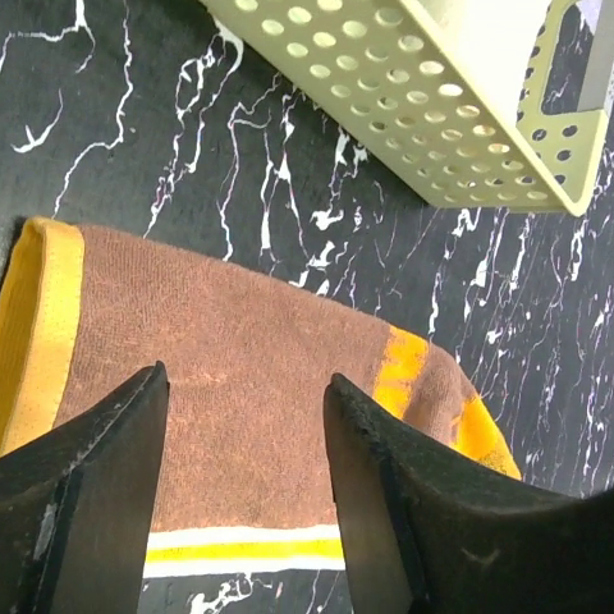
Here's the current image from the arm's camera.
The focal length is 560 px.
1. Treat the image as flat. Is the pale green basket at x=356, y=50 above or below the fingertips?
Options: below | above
above
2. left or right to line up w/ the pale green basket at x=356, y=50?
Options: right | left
right
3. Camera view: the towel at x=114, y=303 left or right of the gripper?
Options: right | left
left
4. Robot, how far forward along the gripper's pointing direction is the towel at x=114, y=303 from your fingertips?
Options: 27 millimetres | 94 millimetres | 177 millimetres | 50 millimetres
50 millimetres
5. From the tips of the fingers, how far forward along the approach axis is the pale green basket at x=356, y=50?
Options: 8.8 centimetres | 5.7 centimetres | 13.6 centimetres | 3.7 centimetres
13.6 centimetres
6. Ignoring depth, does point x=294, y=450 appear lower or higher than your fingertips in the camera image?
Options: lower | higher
lower
